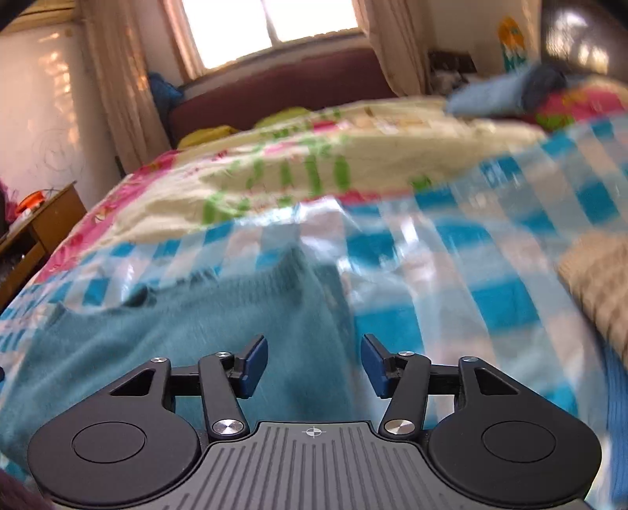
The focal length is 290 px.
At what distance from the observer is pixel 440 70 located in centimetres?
135.2

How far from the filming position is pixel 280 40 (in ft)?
5.312

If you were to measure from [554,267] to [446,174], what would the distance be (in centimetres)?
21.3

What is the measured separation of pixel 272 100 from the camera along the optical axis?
5.495 feet

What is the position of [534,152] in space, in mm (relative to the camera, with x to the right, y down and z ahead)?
(305, -167, 297)

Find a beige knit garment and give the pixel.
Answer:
[601,283]

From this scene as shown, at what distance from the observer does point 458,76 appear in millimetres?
1231

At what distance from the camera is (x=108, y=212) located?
0.782m

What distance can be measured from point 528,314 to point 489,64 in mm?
1836

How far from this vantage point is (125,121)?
1.622m

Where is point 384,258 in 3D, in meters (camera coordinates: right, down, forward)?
(0.070, -0.014, 0.294)

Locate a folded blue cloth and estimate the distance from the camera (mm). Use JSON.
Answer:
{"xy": [506, 92], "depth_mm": 452}

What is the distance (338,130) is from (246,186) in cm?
32.9

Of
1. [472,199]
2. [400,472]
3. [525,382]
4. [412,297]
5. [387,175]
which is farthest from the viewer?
[387,175]

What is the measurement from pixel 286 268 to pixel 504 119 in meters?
0.610

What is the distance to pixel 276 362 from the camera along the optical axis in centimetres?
19.9

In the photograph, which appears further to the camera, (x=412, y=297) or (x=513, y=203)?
(x=513, y=203)

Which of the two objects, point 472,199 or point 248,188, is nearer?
point 472,199

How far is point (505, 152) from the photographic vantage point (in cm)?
32.3
